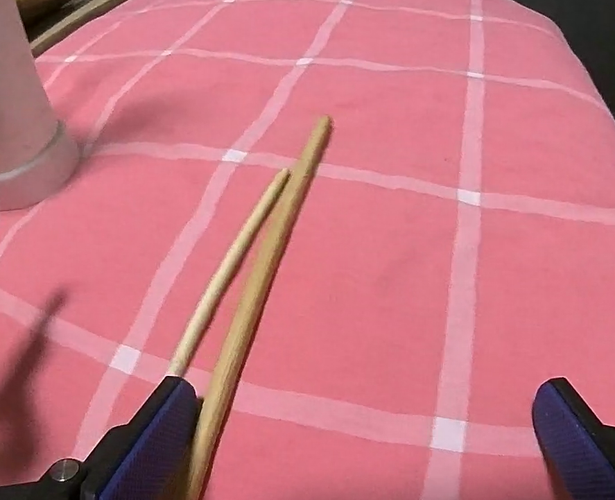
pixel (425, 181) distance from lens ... 17.7 cm
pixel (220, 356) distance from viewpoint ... 12.6 cm
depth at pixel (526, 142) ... 18.8 cm
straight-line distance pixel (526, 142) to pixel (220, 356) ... 17.2 cm
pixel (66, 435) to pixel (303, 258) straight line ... 10.5 cm
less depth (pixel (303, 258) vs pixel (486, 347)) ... pixel (486, 347)
